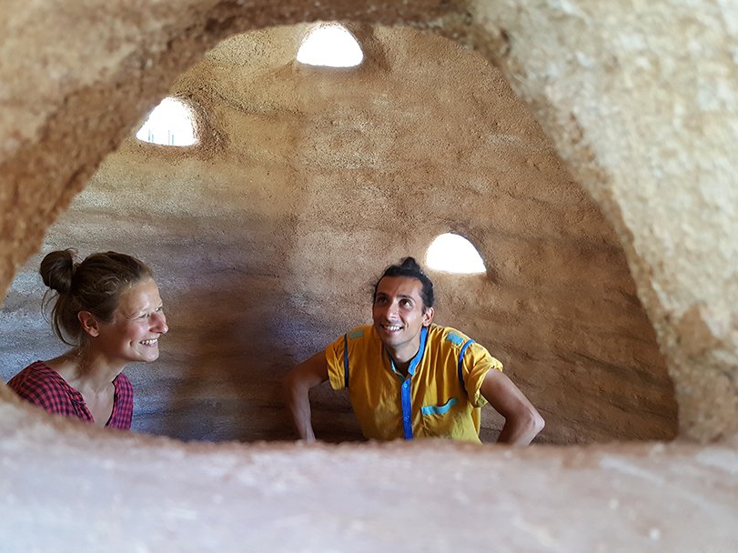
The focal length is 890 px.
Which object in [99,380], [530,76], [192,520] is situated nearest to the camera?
[192,520]

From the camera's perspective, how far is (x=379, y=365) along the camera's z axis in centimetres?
283

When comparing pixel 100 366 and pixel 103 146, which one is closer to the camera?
pixel 103 146

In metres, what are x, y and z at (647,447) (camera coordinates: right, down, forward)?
(0.43, 0.27, 1.40)

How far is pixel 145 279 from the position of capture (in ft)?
7.95

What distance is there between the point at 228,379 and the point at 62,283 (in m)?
1.30

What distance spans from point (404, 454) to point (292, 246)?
2.29 meters

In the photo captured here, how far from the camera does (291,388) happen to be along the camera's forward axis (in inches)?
120

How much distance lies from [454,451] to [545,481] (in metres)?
0.17

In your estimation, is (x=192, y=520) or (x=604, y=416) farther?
(x=604, y=416)

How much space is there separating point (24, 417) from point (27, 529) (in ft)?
1.29

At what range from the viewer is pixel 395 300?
8.87 ft

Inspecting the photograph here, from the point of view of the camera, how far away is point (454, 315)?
3572mm

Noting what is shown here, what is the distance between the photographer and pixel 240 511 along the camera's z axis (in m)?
1.07

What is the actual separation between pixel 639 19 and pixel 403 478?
79 centimetres

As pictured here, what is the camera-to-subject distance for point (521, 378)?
11.4 ft

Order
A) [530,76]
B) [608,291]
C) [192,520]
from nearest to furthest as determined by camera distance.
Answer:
[192,520]
[530,76]
[608,291]

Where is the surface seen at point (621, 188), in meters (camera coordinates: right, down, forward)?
(0.48, -0.17, 1.70)

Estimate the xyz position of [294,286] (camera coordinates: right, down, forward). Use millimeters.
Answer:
(-301, 42, 3583)

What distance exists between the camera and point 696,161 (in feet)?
4.90

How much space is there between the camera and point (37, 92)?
4.78ft

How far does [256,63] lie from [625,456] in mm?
2395

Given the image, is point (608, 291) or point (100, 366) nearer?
point (100, 366)
